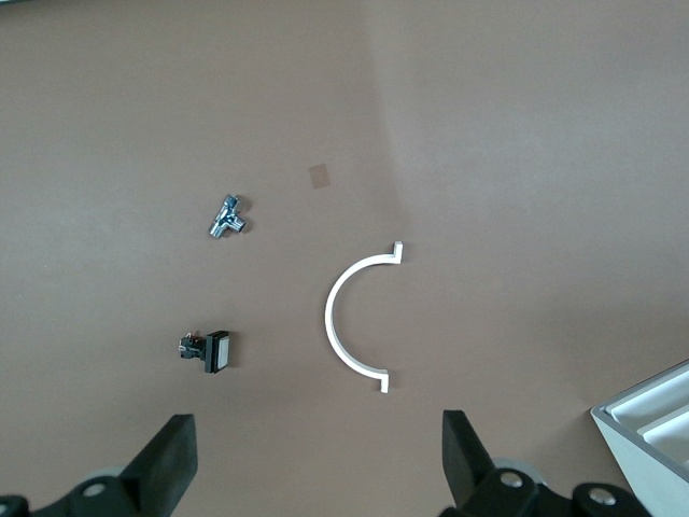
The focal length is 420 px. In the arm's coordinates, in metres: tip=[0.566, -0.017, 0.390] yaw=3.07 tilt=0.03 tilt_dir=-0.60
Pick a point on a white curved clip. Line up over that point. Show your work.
White curved clip: at (393, 257)
Where the gripper would land: (347, 287)
Gap right in the picture ≈ 0.059 m
Gap up in the picture ≈ 0.040 m
Picture right, in the arm's axes = (cos(yaw), sin(yaw)) = (cos(3.07), sin(3.07)) = (-0.997, 0.072)
Picture up, in the arm's axes = (-sin(yaw), cos(yaw)) = (-0.072, -0.997)
Move = gap right * picture right + gap up * picture up = 0.059 * (-0.997, 0.072) + 0.040 * (-0.072, -0.997) = (-0.062, -0.036) m
Goal = tip + move = (0.566, -0.017) + (-0.062, -0.036) = (0.504, -0.053) m
Distance to move = sqrt((-0.062)^2 + (-0.036)^2) = 0.072 m
Lined up before moving (within 0.02 m)? 0.072 >= 0.02, so no
